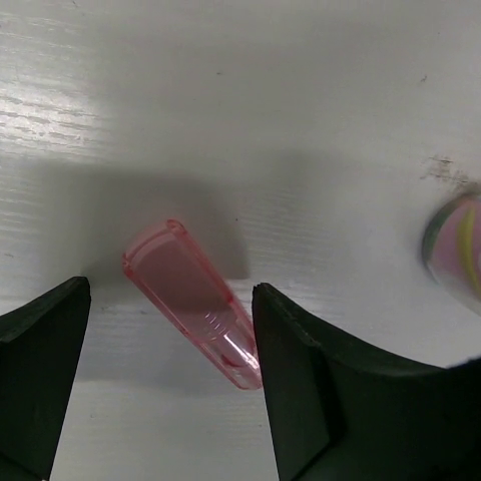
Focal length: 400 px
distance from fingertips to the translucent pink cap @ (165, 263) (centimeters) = 1.1
